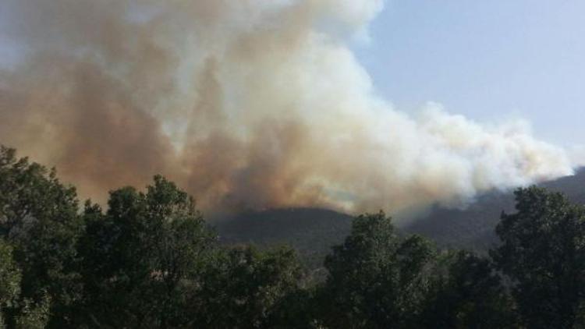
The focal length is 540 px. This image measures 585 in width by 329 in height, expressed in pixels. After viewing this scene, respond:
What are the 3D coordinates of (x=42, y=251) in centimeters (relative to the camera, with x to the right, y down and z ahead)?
(-2258, 786, 4916)

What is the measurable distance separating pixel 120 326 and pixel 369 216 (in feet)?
90.4

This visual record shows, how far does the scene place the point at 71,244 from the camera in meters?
50.6

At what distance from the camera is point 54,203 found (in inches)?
2018

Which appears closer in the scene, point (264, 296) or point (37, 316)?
point (37, 316)

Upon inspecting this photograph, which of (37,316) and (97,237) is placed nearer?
(37,316)

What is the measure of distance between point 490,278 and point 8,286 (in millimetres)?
46454

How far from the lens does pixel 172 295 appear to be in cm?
5278

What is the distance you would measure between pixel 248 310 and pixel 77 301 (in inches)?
640

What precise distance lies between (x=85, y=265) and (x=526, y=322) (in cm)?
4411

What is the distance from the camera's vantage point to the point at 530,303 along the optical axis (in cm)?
5425

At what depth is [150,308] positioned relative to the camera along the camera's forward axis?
170 ft

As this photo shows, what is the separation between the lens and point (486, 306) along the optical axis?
181 feet

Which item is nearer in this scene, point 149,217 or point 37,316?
point 37,316

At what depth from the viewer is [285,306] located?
54.1 meters

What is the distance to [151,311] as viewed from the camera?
170ft

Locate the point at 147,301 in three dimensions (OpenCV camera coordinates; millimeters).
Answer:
(-13869, 13051, 51875)

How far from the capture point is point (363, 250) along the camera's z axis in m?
56.6

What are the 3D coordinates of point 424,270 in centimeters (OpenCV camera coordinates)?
(1533, 1226, 6309)

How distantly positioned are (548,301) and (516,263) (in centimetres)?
455

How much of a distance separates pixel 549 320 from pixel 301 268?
25.6 metres
